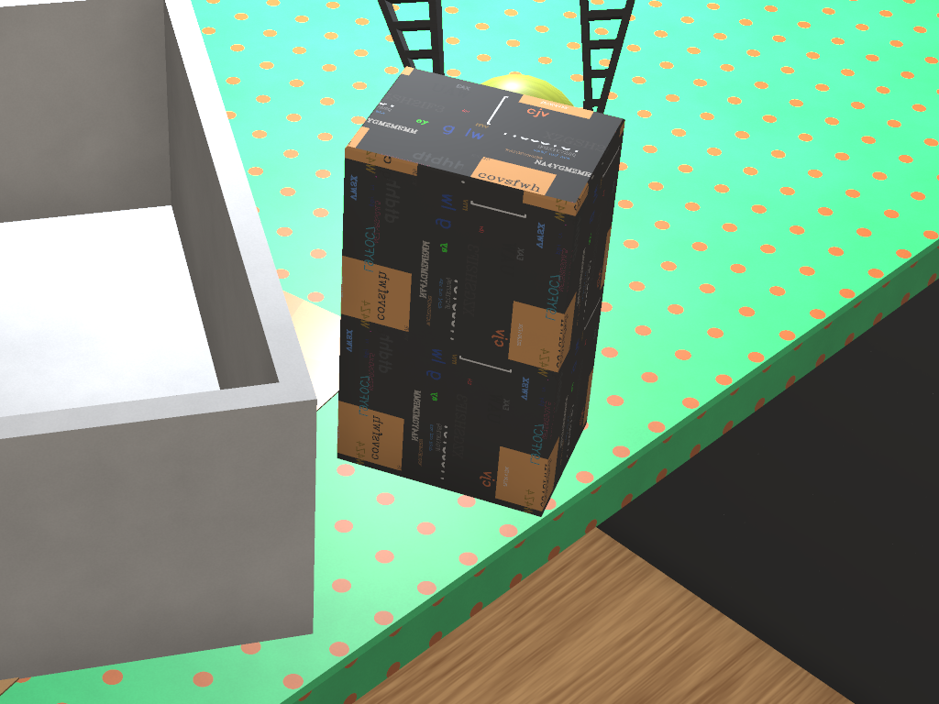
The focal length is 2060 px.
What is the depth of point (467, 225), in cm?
77.8
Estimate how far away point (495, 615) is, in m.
2.064
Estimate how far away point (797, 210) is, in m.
1.041
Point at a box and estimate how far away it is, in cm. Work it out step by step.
Pixel: (473, 285)
Edges: (440, 487), (491, 87)
Apparent size = √((491 - 440)² + (487 - 87)²) = 403 px
True size ≈ 17.0 cm
Depth = focal length × true size / apparent size = 2060 × 17.0 / 403 = 86.9 cm
